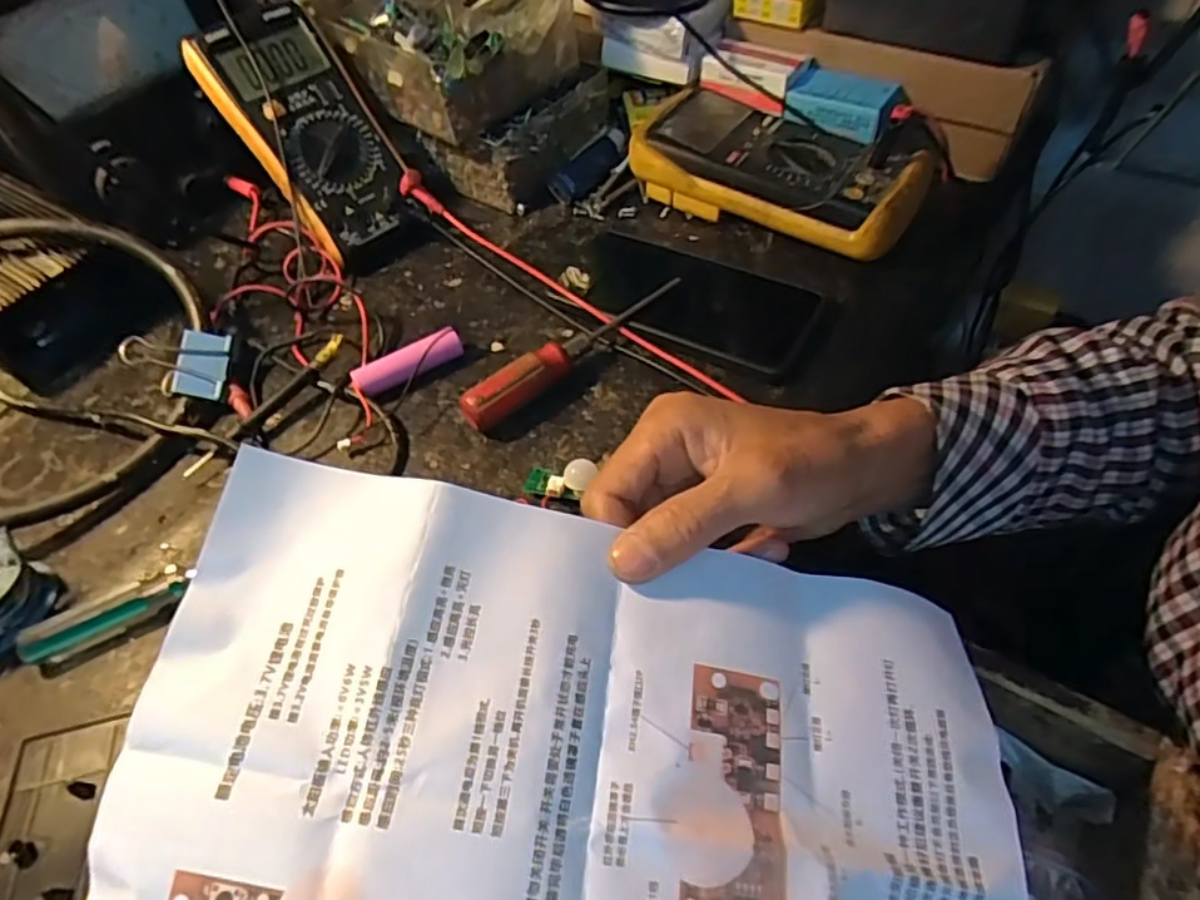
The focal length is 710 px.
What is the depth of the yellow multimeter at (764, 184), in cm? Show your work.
Edge pixels: (631, 136), (919, 211)
Actual size parallel to the image plane ≈ 20.3 cm
Size in the image = √((919 - 631)² + (211 - 136)²) = 298 px
Depth = focal length · actual size / size in the image = 710 · 20.3 / 298 = 48.4 cm
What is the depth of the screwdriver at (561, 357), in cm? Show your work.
Edge pixels: (465, 421), (680, 278)
Actual size parallel to the image plane ≈ 14.8 cm
Size in the image = √((680 - 465)² + (421 - 278)²) = 258 px
Depth = focal length · actual size / size in the image = 710 · 14.8 / 258 = 40.7 cm
